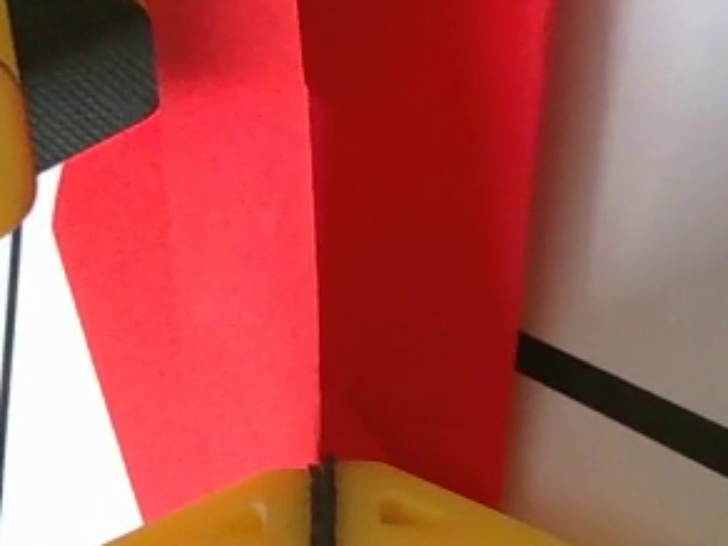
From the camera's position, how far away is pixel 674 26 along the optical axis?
8.1 cm

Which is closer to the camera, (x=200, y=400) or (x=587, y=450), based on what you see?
(x=587, y=450)

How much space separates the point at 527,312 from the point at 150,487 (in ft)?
0.246

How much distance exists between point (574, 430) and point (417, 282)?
0.81 inches

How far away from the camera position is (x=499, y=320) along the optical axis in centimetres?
9.6

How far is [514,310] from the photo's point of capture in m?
0.095

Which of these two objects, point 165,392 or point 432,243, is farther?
point 165,392

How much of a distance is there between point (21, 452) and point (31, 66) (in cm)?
8.5

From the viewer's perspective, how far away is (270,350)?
0.394ft

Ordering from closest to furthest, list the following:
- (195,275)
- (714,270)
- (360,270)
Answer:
1. (714,270)
2. (360,270)
3. (195,275)

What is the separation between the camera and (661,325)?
0.284 feet

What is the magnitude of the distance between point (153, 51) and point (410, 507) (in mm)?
71

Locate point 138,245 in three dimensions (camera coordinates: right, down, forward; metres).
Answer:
(-0.033, -0.004, 0.142)

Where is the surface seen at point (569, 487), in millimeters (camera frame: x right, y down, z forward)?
(19, 20, 96)

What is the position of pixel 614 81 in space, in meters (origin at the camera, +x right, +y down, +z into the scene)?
(0.022, -0.017, 0.086)

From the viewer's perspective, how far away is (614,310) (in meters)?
0.089

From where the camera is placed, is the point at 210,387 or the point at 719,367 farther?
the point at 210,387

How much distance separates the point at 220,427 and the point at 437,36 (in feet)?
0.203

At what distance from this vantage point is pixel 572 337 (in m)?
0.093

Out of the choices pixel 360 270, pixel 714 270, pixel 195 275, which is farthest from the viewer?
pixel 195 275

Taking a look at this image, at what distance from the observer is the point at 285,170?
11.4cm

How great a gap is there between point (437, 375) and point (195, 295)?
0.042 meters

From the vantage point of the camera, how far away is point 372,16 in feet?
0.326
